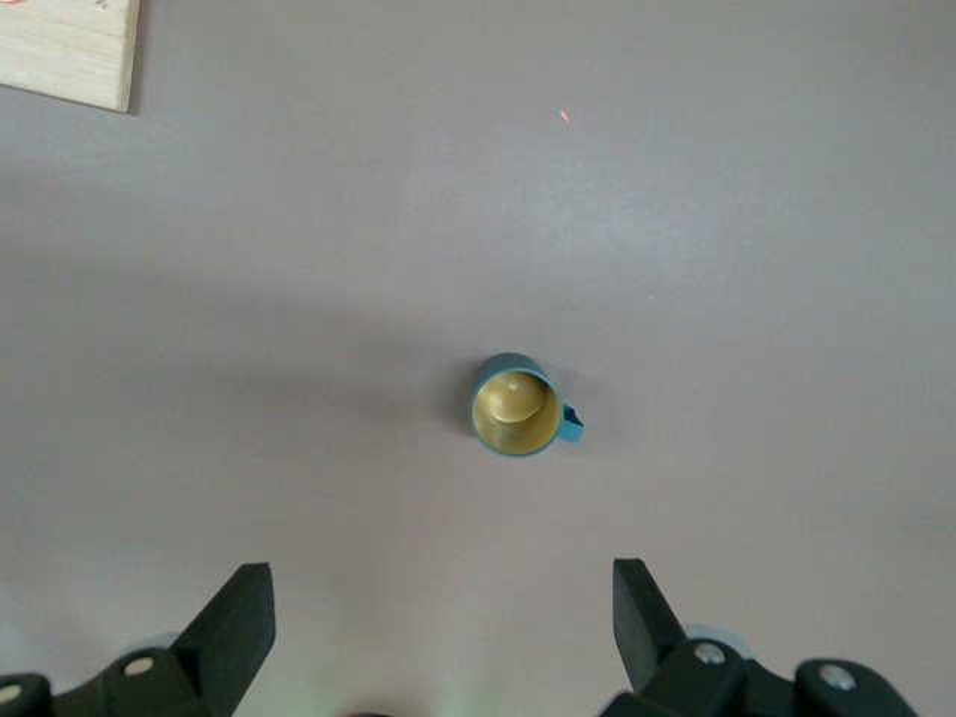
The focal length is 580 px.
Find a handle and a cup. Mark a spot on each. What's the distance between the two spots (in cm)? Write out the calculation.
Handle: at (569, 432), depth ≈ 53.6 cm
Cup: at (519, 411), depth ≈ 59.8 cm
Gap in the image plane ≈ 4.5 cm
Depth gap = 59.8 − 53.6 = 6.2 cm
Straight-line distance = √(gap in the image plane² + depth gap²) = √(4.5² + 6.2²) = 7.7 cm
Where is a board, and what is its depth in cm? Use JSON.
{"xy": [64, 48], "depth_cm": 52.7}
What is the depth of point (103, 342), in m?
0.59
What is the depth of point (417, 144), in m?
0.55
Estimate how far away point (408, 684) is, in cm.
66.5
